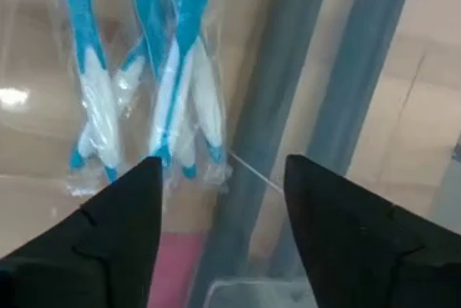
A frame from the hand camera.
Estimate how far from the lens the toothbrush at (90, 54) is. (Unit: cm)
about 19.0 cm

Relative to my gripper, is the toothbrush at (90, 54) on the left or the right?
left

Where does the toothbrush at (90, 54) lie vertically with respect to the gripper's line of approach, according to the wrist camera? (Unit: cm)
1.2 cm up

